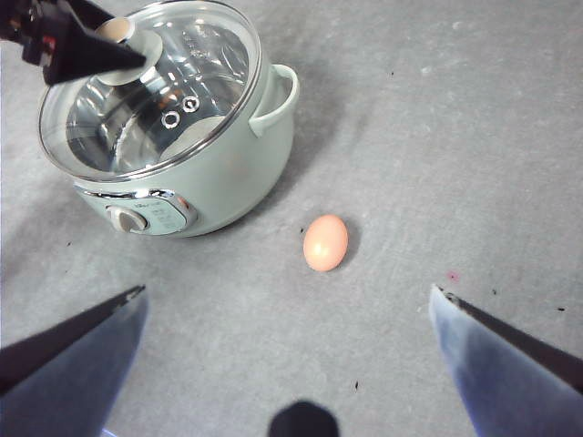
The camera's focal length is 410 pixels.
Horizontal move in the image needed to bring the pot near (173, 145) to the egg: right.
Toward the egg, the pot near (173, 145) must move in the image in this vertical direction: down.
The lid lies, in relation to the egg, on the left side of it in the image.
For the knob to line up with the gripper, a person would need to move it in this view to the right.
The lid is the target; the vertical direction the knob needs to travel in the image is up.
